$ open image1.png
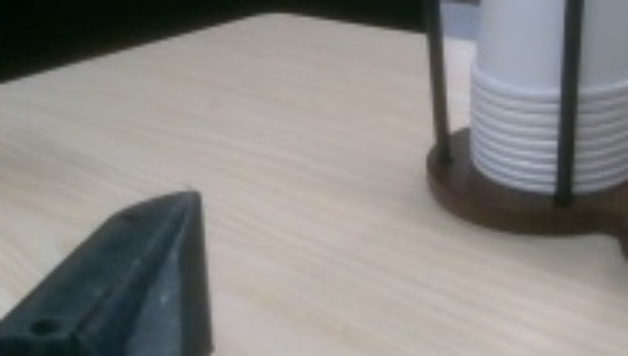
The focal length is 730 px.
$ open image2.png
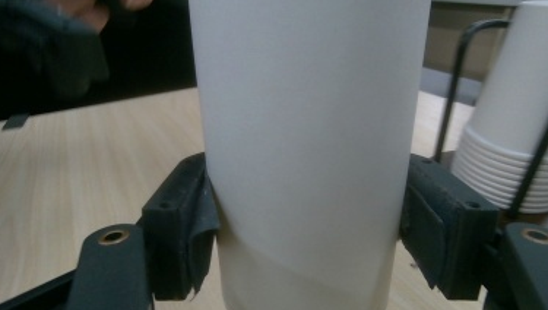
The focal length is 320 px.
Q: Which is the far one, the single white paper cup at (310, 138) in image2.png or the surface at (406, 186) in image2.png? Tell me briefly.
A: The surface at (406, 186) in image2.png, I'd say.
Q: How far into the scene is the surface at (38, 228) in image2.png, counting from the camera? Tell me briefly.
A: About 23.3 centimeters from the camera.
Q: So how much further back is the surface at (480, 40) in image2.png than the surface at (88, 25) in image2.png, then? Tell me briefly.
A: Around 144.2 centimeters, I think.
